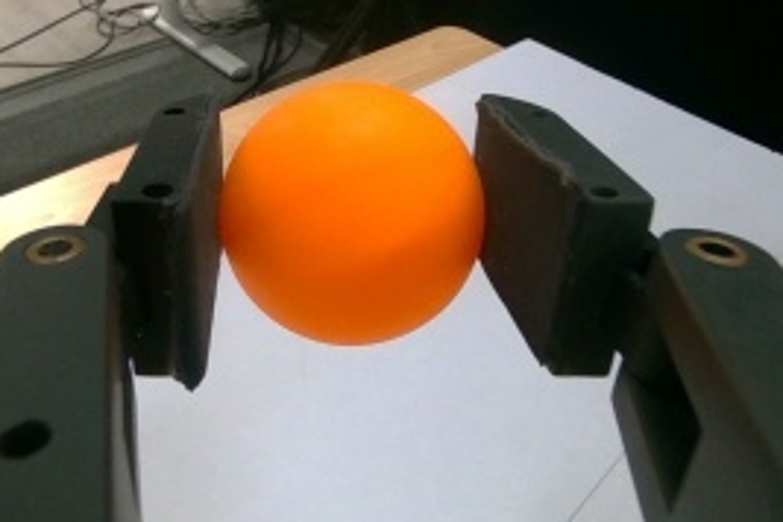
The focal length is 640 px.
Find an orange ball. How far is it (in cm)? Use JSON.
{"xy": [353, 200], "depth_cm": 9.8}
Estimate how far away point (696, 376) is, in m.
0.065
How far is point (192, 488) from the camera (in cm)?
29.3
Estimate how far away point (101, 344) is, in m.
0.062
